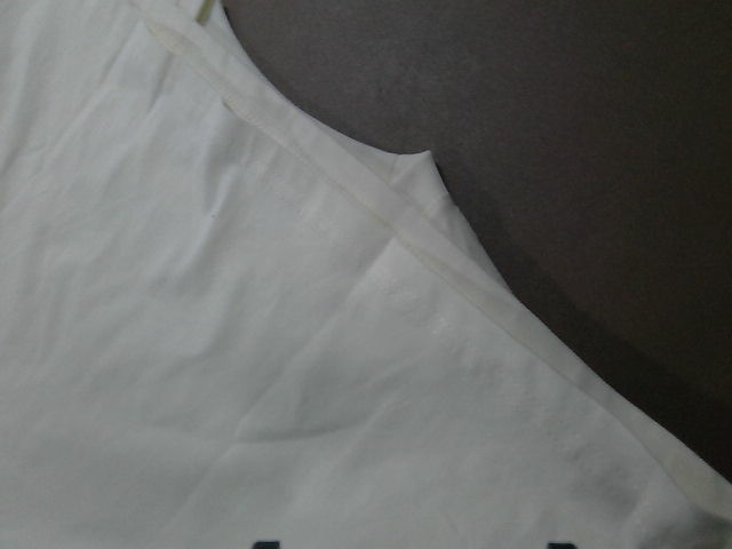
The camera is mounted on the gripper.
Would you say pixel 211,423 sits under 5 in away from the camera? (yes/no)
No.

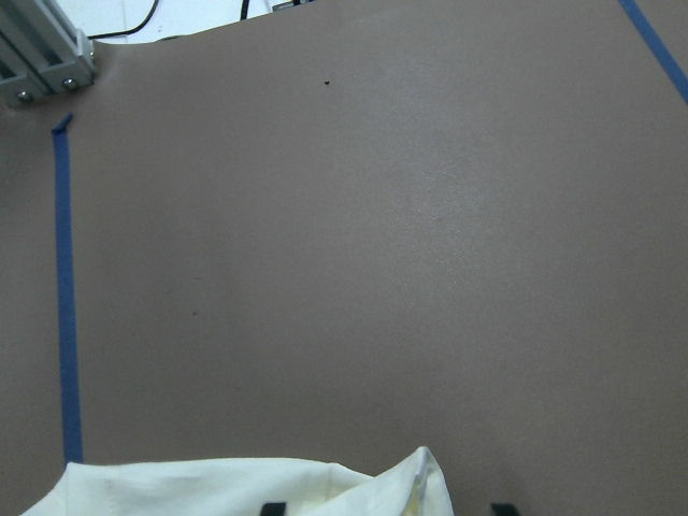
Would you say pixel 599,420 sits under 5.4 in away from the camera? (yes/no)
No.

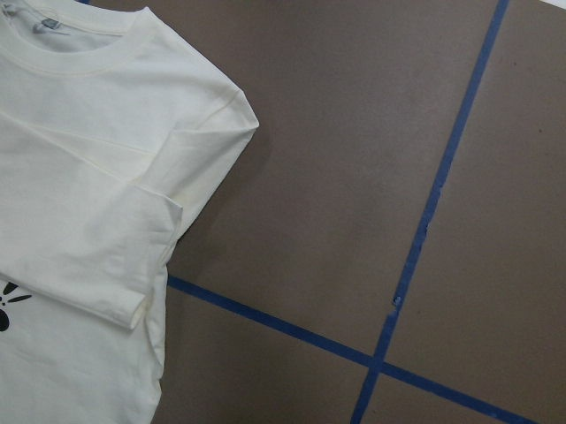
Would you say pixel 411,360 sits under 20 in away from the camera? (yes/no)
Yes.

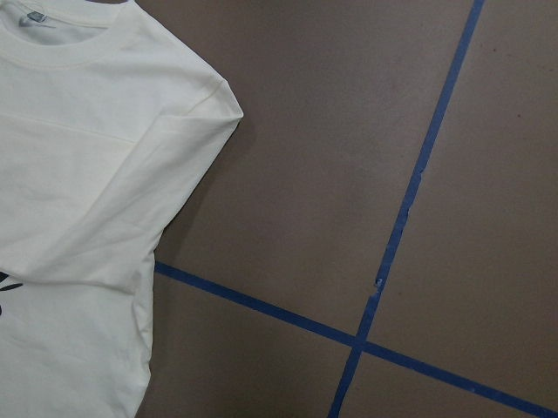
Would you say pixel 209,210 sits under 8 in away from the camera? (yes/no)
No.

